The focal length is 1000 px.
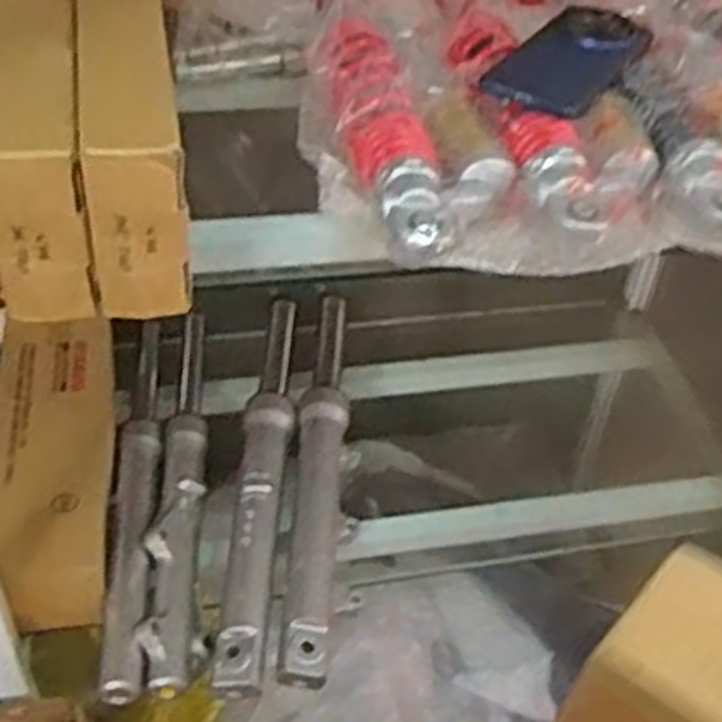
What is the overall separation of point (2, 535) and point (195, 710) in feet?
1.041

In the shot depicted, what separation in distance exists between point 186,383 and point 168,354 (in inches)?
2.11

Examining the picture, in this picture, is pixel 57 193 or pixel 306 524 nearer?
pixel 57 193

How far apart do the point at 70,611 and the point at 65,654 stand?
35.1 cm

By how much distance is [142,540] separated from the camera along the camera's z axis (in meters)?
0.881

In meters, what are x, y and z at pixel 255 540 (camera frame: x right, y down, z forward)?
(-0.094, 0.160, 0.885)

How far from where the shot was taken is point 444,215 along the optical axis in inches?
25.71

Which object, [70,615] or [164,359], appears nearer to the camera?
[70,615]

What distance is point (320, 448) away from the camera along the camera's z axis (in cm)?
99.1

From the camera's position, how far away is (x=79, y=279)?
23.47 inches

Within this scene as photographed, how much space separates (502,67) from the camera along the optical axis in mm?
750

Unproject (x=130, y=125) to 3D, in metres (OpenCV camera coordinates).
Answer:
(-0.129, -0.131, 0.574)

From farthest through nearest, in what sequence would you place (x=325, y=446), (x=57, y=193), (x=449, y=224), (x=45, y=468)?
(x=325, y=446), (x=45, y=468), (x=449, y=224), (x=57, y=193)

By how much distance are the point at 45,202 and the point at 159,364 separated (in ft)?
1.744

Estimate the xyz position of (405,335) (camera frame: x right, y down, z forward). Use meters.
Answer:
(0.052, -0.029, 1.170)

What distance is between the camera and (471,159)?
27.49 inches

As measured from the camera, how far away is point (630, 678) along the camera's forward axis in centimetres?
23.2

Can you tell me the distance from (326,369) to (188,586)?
0.307 m

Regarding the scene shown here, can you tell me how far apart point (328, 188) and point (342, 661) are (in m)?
0.562

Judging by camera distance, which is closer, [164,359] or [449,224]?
[449,224]

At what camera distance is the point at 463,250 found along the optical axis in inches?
26.47

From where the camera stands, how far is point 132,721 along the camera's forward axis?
996 mm

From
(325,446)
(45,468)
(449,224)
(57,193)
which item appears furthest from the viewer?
(325,446)
